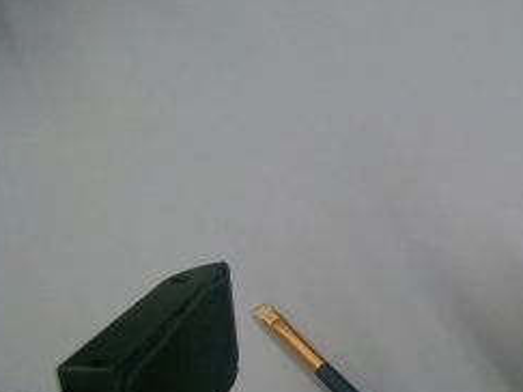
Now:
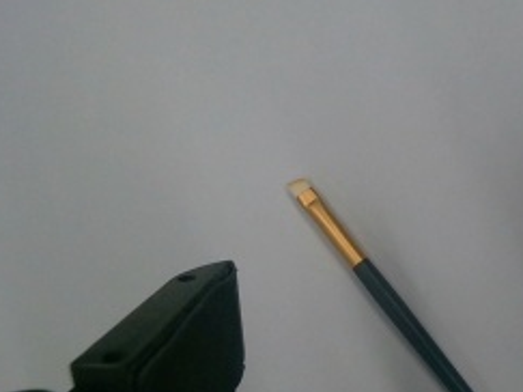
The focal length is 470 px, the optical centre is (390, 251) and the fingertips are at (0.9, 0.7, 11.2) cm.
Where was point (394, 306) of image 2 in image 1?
out of view
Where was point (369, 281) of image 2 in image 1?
[330, 380]
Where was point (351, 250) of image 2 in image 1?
[312, 357]
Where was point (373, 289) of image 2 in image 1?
[334, 387]
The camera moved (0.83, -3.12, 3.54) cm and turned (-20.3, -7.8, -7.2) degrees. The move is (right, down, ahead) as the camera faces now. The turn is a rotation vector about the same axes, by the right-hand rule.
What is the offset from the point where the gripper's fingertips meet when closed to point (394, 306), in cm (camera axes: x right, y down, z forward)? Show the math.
In image 1: out of view, so can't triangulate
Depth ~ 17.3 cm
Right of the camera = (x - centre x) * depth / focal length = (394 - 390) * 17.3 / 470 = 0.1 cm
Down from the camera = (y - centre y) * depth / focal length = (306 - 251) * 17.3 / 470 = 2.0 cm
From the fingertips = (right, down, depth) - fingertips = (0.1, 2.0, 17.3) - (0.9, 0.7, 11.2) = (-0.8, 1.3, 6.1) cm
Would the fingertips close on that exact spot? no
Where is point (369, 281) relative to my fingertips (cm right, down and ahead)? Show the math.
In image 1: (330, 380)
Lens distortion: small
Without the rotation = (330, 380) rotated by (20.3, 7.8, 7.2) degrees = (391, 206)
Disparity in y = 206 - 281 = -75 px
Pixels from centre = 206 - 251 = -45 px
Depth = (focal length * move down - pixels from centre * move ahead) / disparity = (470 * (-3.12) - (-45) * 3.54) / (-75) = (-1466.4 - (-159.3)) / (-75) = -1307.1 / (-75) = 17.4 cm
Right of the camera = (x - centre x) * depth / focal length = (369 - 390) * 17.4 / 470 = -0.8 cm
Down from the camera = (y - centre y) * depth / focal length = (281 - 251) * 17.4 / 470 = 1.1 cm
From the fingertips = (right, down, depth) - fingertips = (-0.8, 1.1, 17.4) - (0.9, 0.7, 11.2) = (-1.7, 0.4, 6.2) cm
Would the fingertips close on that exact spot? no
